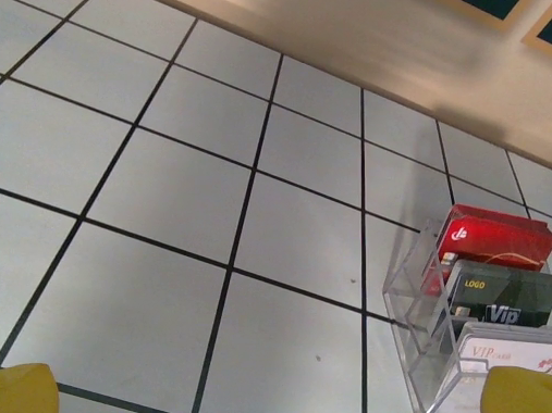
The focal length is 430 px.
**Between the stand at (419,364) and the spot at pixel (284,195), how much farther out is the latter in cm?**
7.5 centimetres

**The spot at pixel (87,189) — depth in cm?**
28.1 centimetres

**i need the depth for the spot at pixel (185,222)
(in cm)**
29.4 centimetres

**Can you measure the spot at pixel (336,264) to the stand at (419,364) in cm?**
8.9 centimetres

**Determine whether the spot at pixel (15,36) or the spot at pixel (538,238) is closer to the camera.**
the spot at pixel (538,238)

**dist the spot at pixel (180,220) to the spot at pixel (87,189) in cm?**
6.4 centimetres

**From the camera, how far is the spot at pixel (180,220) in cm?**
29.3 centimetres

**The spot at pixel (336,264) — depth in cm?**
32.0 centimetres

